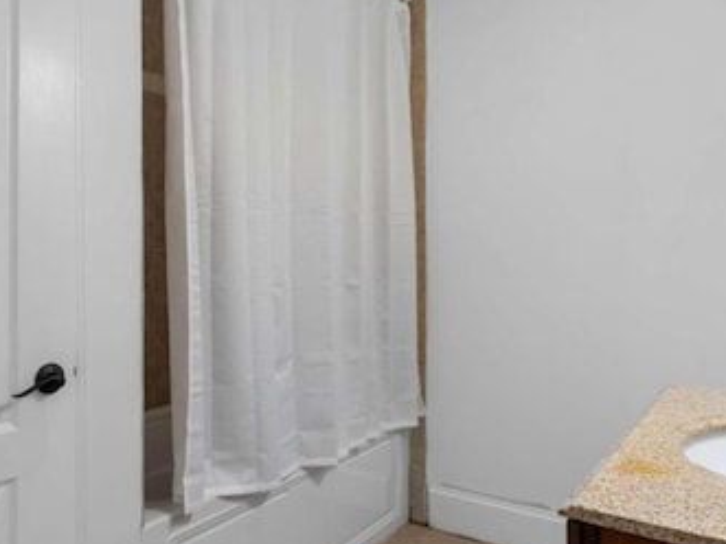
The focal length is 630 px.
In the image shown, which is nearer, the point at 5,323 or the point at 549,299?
the point at 5,323

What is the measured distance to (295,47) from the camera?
6.54 feet

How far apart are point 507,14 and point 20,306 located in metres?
2.00

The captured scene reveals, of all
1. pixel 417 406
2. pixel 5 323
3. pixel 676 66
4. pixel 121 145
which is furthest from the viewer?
pixel 417 406

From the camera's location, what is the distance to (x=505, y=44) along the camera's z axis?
241 centimetres

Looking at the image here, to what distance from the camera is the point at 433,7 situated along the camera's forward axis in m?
2.54

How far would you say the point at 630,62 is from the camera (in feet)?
7.28

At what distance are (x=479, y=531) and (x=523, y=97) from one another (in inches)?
65.6

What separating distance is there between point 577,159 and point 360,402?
116cm

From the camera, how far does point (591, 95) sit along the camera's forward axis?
2283 millimetres

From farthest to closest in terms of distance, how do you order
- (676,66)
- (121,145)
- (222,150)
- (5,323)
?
(676,66), (222,150), (121,145), (5,323)

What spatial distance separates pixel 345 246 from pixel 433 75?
85cm

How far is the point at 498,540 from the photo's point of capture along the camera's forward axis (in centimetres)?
254

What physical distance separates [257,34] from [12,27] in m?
0.77

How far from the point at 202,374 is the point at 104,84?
2.55ft

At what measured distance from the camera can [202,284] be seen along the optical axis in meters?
1.66

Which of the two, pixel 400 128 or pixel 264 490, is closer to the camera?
pixel 264 490

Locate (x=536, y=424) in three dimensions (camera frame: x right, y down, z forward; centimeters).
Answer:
(62, 55, 245)

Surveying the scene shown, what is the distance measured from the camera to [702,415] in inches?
53.5

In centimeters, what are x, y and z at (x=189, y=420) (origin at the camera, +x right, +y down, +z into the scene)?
(-46, 38, 162)

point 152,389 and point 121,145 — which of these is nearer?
point 121,145

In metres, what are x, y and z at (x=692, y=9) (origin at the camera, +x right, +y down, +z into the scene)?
(1.04, -0.85, 2.12)

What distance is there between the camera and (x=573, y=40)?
230 centimetres
